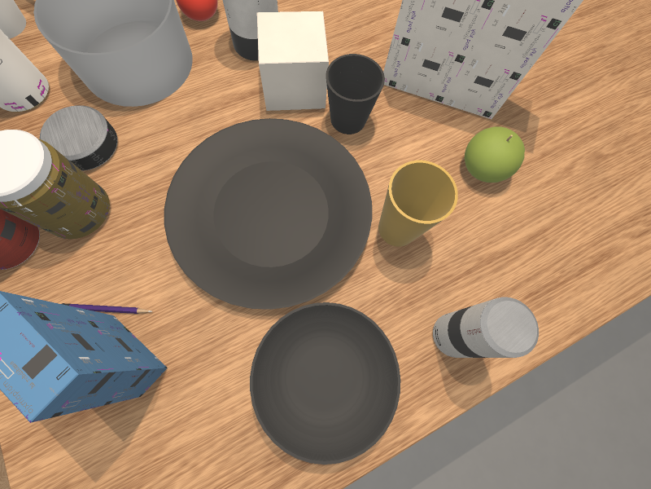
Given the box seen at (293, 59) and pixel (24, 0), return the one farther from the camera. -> pixel (24, 0)
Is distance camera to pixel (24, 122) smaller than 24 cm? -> nope
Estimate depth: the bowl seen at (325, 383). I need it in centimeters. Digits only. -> 40.9
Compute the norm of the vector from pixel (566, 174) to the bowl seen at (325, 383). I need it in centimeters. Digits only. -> 45.8
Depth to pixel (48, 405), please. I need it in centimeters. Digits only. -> 24.4
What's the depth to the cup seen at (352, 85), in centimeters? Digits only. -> 50.0
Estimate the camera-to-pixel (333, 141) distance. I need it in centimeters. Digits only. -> 48.7
